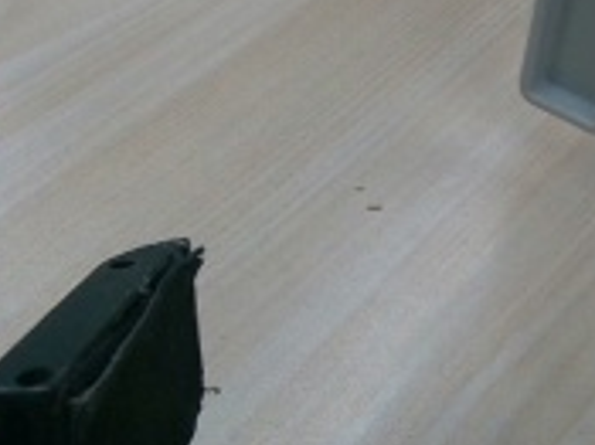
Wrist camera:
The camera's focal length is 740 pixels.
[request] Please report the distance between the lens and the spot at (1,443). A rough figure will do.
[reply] Approximately 7 cm
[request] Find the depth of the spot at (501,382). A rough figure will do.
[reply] Approximately 14 cm
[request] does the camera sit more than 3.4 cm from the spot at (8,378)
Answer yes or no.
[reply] Yes
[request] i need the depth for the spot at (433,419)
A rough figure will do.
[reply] Approximately 14 cm
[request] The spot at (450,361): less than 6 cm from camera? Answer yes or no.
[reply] No
